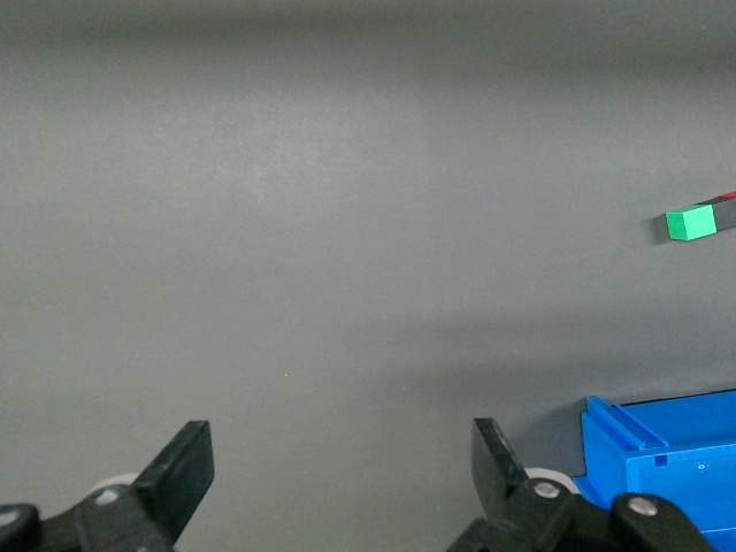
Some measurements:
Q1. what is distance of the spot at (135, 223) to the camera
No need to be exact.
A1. Roughly 0.57 metres.

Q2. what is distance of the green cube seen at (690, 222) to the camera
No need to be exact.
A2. Roughly 0.53 metres.

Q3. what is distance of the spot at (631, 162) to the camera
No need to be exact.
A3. Roughly 0.55 metres.

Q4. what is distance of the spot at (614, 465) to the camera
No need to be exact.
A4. Roughly 0.50 metres.

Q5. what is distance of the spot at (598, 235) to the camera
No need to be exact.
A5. Roughly 0.57 metres.

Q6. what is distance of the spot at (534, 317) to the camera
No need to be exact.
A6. Roughly 0.58 metres.

